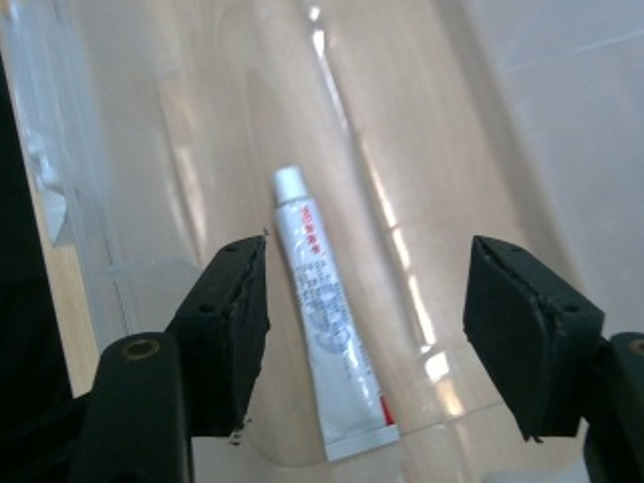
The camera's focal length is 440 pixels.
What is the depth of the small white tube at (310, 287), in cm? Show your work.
Physical span ≈ 13.7 cm
Endpoints: (273, 177), (364, 449)
Span in pixels = √((364 - 273)² + (449 - 177)²) = 287 px
Distance from the camera = focal length · physical span / span in pixels = 440 · 13.7 / 287 = 21.0 cm
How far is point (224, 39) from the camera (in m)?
0.24
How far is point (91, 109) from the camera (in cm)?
23.3
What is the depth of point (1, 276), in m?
0.21
